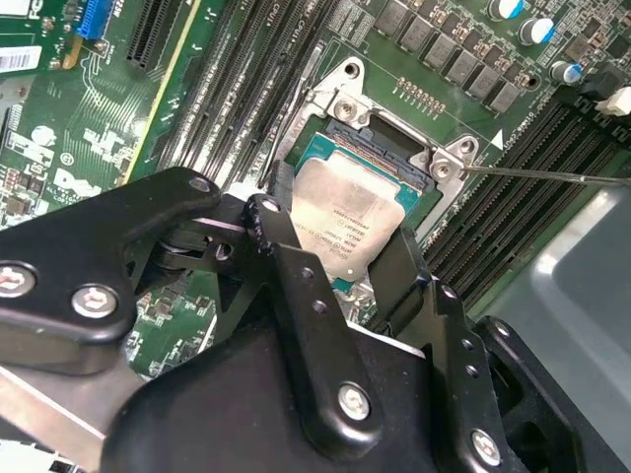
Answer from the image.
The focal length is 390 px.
Give the depth of the spot at (447, 267) relative to the camera. Use cm. Just the number.
Answer: 18.4
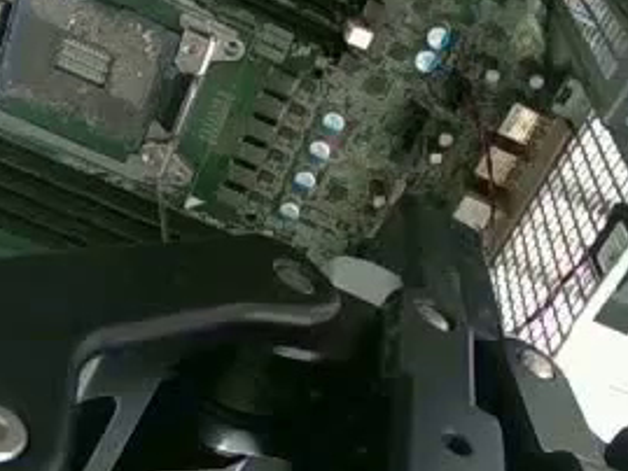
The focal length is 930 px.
Give the depth of the spot at (45, 374) relative to the camera. Use cm. Just the number.
Answer: 8.0
